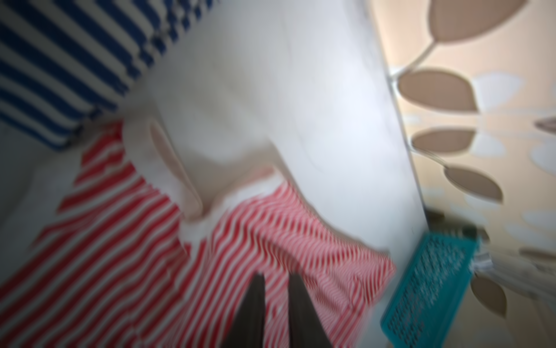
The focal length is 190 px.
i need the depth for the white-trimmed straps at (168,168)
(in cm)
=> about 12.7 cm
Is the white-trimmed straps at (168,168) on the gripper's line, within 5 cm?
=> nope
